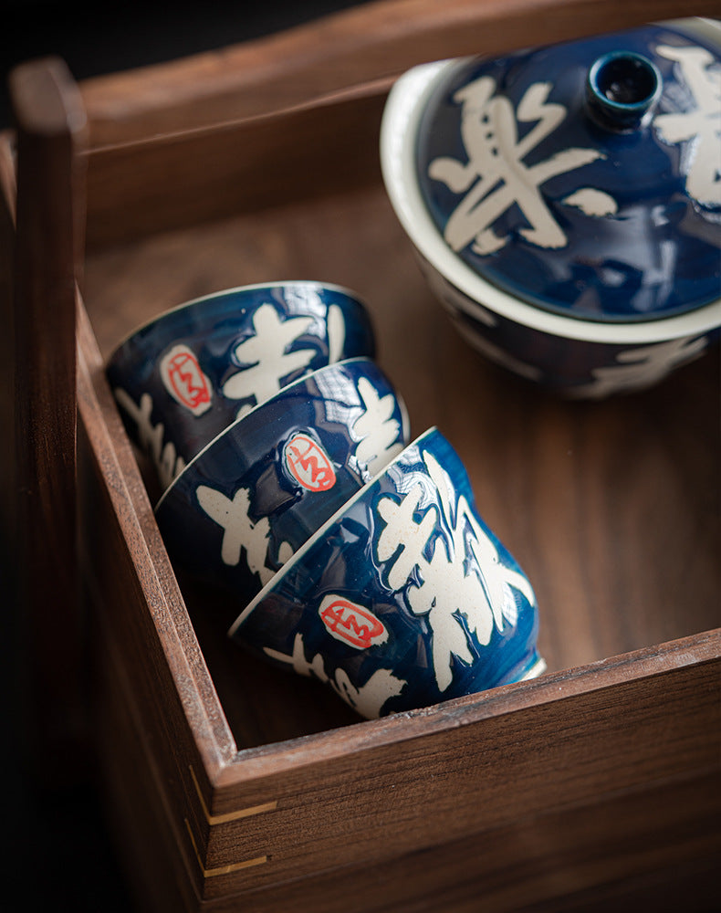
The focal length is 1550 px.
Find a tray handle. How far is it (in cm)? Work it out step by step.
Pixel: (47, 397)
Edges: (47, 63), (57, 770)
Span in the image = √((57 - 47)² + (770 - 63)²) = 707 px
Physical span ≈ 15.1 cm
Distance = focal length · physical span / span in the image = 1550 · 15.1 / 707 = 33.1 cm
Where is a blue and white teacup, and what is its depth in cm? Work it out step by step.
Pixel: (402, 595)
Edges: (245, 645), (511, 557)
Span in the image = √((511 - 245)² + (645 - 557)²) = 280 px
Physical span ≈ 6.7 cm
Distance = focal length · physical span / span in the image = 1550 · 6.7 / 280 = 37.1 cm
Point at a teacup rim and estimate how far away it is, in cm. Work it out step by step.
Pixel: (232, 292)
Edges: (115, 345), (350, 288)
Span in the image = √((350 - 115)² + (345 - 288)²) = 242 px
Physical span ≈ 6.3 cm
Distance = focal length · physical span / span in the image = 1550 · 6.3 / 242 = 40.4 cm
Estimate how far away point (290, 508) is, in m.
0.375
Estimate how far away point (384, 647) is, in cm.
37.3
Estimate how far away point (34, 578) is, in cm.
42.1
